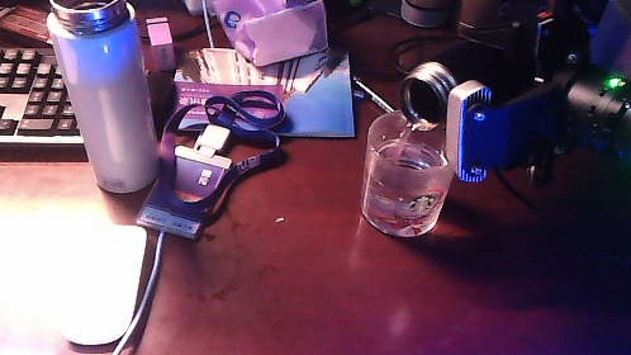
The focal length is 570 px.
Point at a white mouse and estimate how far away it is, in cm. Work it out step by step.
Position in the image: (103, 270)
Edge pixels: (64, 278), (138, 289)
Apparent size = √((138 - 64)² + (289 - 278)²) = 75 px
Physical size ≈ 6.5 cm
Depth = focal length · physical size / apparent size = 570 · 6.5 / 75 = 49.4 cm
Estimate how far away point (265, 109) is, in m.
0.634
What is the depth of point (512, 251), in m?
0.522
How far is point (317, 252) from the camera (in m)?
0.515
